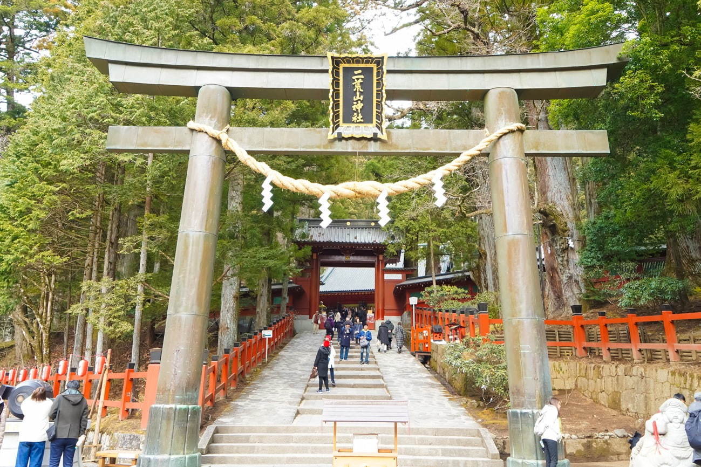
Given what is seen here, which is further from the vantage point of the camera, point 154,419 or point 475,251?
point 475,251

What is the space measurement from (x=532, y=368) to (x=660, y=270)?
7742 mm

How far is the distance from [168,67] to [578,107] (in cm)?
753

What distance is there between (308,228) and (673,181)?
1992 cm

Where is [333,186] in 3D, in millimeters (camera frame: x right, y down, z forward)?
(-218, -616, 5918)

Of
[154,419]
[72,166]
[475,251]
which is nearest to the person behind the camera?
[154,419]

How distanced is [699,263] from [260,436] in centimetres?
1013

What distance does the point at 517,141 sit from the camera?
6160mm

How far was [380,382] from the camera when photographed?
1068cm

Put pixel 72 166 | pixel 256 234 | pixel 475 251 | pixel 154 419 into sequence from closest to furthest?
pixel 154 419, pixel 72 166, pixel 256 234, pixel 475 251

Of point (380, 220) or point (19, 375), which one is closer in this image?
point (380, 220)

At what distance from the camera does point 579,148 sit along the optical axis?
20.3ft

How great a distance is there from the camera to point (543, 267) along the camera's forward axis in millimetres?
17906

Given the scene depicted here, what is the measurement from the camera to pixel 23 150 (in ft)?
38.6

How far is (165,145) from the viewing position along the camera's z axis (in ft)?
20.6

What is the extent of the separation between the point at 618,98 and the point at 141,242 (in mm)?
10720

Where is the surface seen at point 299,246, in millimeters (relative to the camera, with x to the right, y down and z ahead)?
(-2630, 650, 23266)

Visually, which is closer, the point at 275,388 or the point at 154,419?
the point at 154,419

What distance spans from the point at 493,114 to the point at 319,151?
8.14ft

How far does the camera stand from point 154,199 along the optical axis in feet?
42.1

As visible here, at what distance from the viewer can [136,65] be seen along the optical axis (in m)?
6.31

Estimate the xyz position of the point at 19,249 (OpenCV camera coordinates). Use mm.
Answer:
(-8228, 409, 11281)

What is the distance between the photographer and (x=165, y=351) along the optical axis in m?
5.55
